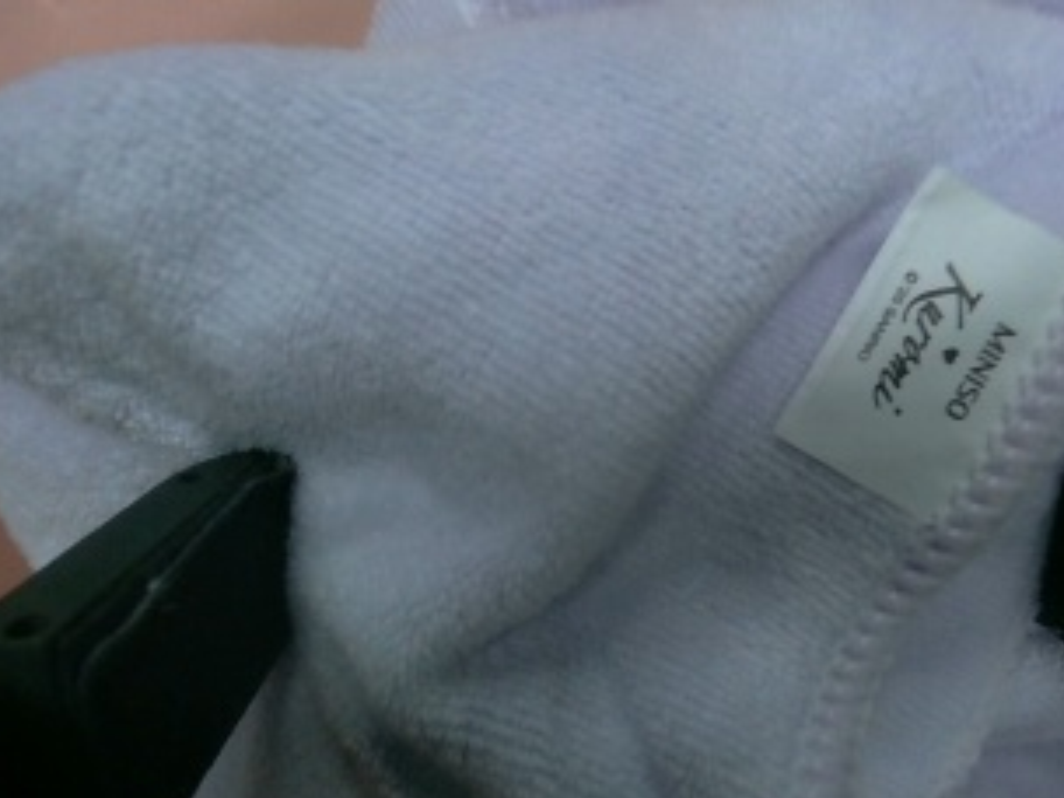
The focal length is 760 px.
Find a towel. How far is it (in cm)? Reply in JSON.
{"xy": [554, 435], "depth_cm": 7.8}
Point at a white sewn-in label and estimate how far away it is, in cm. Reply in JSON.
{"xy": [929, 344], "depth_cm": 8.5}
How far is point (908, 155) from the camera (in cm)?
8.5
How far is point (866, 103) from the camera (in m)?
0.08
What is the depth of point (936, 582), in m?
0.09
